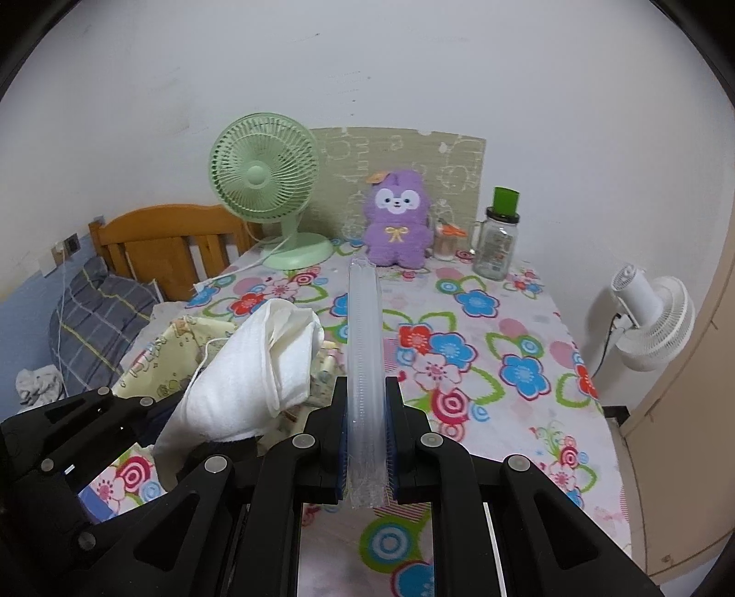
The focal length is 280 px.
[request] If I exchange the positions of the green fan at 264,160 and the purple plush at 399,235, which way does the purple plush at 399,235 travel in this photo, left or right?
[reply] Left
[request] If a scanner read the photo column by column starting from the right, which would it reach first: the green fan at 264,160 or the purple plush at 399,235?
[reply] The purple plush
